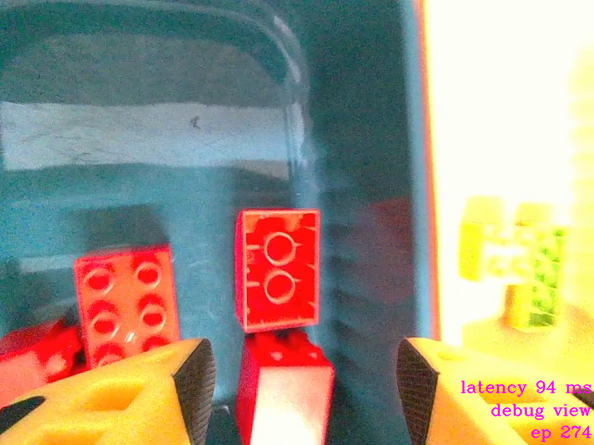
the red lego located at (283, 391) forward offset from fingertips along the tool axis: 29 millimetres.
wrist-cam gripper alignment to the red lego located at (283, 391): 8 millimetres left and 49 millimetres down.
